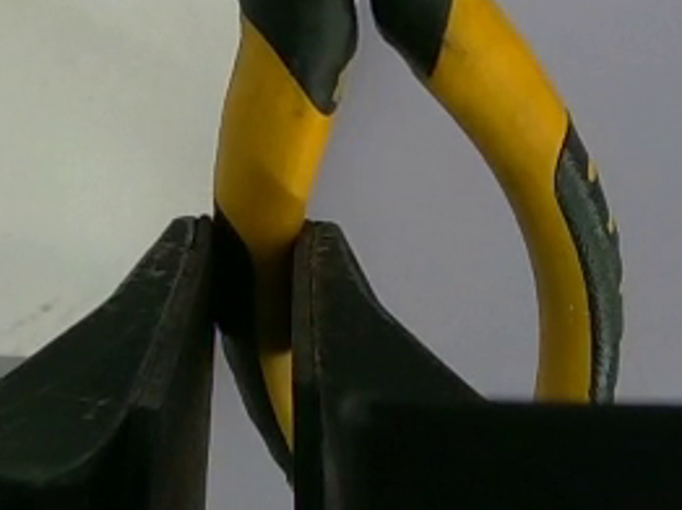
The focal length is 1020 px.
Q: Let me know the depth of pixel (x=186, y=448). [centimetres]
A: 10.8 centimetres
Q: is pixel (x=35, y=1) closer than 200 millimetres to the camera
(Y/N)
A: N
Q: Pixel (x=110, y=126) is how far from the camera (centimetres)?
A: 54.8 centimetres
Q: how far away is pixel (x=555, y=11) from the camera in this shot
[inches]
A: 30.0 inches
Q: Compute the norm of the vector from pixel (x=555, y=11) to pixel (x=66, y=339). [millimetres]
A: 716 millimetres
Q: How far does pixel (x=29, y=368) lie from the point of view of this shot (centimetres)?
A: 9.2 centimetres
